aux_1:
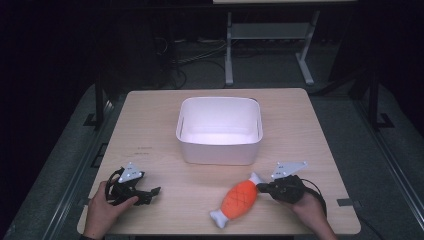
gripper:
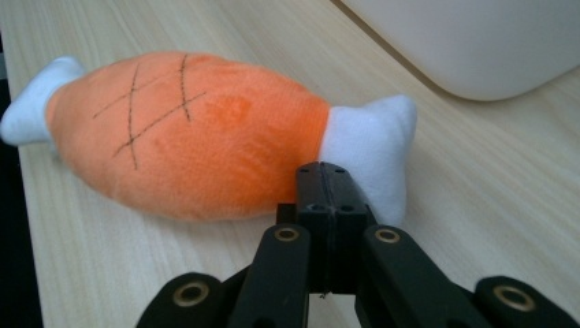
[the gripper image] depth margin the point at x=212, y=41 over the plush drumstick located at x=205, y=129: 3.8 in
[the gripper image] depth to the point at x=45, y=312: 4.9 in
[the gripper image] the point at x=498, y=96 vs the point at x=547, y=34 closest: the point at x=547, y=34
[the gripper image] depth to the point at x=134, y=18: 8.6 in
